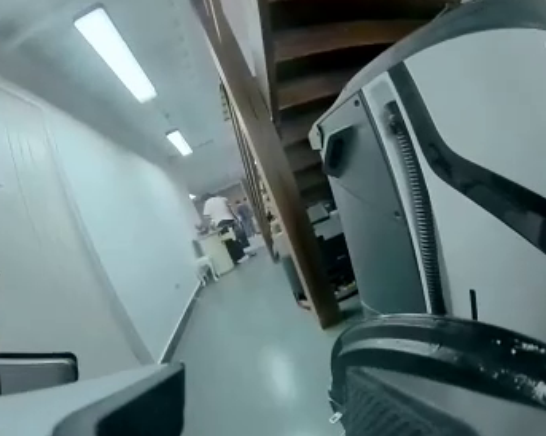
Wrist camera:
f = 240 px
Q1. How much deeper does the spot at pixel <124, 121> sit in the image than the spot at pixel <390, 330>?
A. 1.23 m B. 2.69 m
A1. B

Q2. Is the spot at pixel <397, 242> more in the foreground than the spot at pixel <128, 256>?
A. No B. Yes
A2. B

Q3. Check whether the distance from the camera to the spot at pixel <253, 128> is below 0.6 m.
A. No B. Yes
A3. A

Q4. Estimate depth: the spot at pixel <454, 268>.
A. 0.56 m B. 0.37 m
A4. B

